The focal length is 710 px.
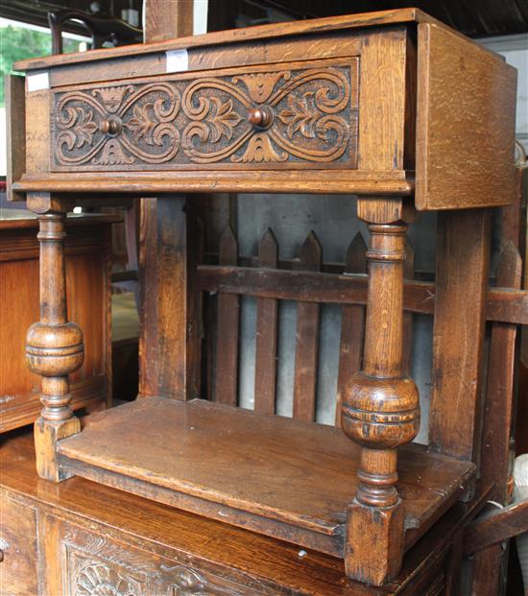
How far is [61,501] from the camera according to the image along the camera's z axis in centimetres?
141

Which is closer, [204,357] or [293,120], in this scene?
[293,120]

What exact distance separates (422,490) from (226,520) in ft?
1.16

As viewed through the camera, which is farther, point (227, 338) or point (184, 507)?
point (227, 338)

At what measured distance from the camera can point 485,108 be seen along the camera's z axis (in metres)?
1.15

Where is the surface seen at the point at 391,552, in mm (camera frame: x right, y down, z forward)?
(195, 391, 1091)

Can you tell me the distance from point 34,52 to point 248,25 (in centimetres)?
558

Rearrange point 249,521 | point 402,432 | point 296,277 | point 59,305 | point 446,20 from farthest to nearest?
point 446,20 > point 296,277 > point 59,305 > point 249,521 > point 402,432

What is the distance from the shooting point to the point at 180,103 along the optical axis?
1193 millimetres

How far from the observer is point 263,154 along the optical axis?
1.10 metres

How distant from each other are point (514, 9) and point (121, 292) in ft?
11.3

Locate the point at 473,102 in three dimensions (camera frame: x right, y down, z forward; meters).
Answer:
(0.33, -0.30, 1.10)

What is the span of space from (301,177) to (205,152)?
0.63 feet

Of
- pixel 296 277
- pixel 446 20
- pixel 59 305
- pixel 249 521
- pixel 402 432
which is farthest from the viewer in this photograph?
pixel 446 20

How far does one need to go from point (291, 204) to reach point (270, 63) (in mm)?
755

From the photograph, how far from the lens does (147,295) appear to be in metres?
1.83

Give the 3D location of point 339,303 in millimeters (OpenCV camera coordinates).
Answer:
(184, 14, 1734)

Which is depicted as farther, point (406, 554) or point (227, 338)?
point (227, 338)

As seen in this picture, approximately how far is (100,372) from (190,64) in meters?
1.03

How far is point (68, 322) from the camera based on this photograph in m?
1.48

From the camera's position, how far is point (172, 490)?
1315mm

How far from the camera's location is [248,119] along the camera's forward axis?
1106 millimetres

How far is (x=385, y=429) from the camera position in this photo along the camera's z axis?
40.2 inches
